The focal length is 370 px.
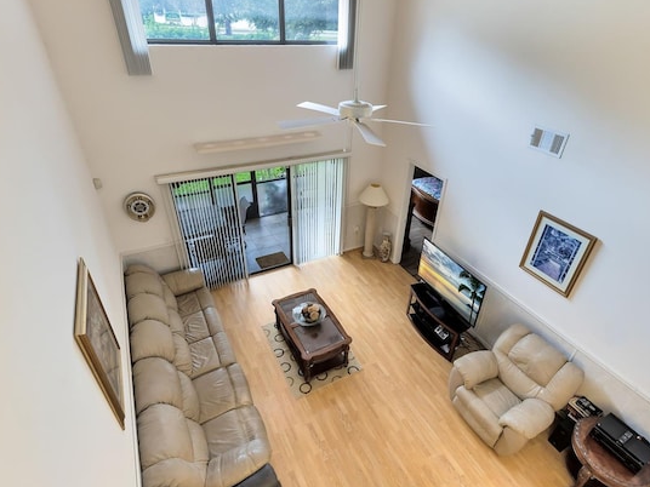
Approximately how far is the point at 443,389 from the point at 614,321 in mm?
2079

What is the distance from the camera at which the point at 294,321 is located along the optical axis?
4981 millimetres

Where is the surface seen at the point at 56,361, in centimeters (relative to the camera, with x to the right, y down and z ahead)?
(-120, 53, 171)

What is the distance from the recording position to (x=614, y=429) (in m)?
3.49

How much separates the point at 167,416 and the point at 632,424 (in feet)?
14.9

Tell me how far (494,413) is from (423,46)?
15.6ft

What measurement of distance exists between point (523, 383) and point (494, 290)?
48.0 inches

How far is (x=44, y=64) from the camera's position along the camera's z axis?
3457mm

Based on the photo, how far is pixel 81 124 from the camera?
14.2 ft

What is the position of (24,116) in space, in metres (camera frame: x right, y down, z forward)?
(-1.81, -0.77, 2.30)

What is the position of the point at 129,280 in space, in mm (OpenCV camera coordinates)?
(-2540, 481, 4909)

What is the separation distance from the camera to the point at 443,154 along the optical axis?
16.8 feet

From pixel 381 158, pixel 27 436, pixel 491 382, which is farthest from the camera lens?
pixel 381 158

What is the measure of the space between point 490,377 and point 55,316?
4299 mm

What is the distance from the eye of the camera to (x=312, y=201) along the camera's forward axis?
6302 mm

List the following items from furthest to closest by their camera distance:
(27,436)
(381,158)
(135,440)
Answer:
(381,158)
(135,440)
(27,436)

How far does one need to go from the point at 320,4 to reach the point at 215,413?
17.0 ft

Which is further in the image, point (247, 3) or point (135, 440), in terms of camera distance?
point (247, 3)

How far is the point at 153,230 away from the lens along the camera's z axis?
17.6 feet

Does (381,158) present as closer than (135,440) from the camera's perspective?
No

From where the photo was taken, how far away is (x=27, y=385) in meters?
1.37

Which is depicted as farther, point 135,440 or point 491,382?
point 491,382

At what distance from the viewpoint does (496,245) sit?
465 centimetres
